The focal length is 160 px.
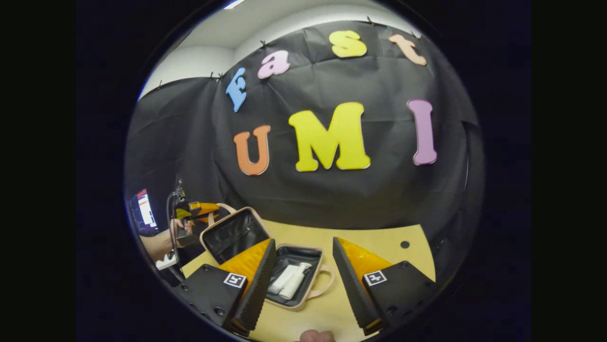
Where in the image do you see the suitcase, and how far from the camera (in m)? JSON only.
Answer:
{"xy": [293, 258], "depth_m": 0.551}

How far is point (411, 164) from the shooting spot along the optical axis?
49.8cm

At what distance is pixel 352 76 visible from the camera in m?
0.539

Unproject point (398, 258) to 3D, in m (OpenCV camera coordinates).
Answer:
(0.379, 0.389, 0.427)

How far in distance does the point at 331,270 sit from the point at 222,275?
0.534m

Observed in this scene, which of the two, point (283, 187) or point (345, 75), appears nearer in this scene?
point (345, 75)

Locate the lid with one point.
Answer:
(234, 232)

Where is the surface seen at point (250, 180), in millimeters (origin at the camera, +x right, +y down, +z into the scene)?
(-361, 50, 952)

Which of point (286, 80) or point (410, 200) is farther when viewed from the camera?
point (286, 80)

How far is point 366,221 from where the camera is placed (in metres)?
0.674

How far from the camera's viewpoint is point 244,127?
2.990 ft

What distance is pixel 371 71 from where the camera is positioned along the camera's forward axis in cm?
49.5

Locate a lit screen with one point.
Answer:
[144,209]

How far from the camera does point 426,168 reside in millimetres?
480

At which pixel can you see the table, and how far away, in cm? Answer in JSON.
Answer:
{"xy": [379, 242], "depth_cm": 56.3}

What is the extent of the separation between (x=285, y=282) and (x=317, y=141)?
2.260 ft

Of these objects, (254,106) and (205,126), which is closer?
(254,106)

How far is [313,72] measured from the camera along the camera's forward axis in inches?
23.94

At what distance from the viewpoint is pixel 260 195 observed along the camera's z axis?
3.033 ft

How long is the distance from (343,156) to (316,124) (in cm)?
21.0

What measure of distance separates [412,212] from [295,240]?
601mm
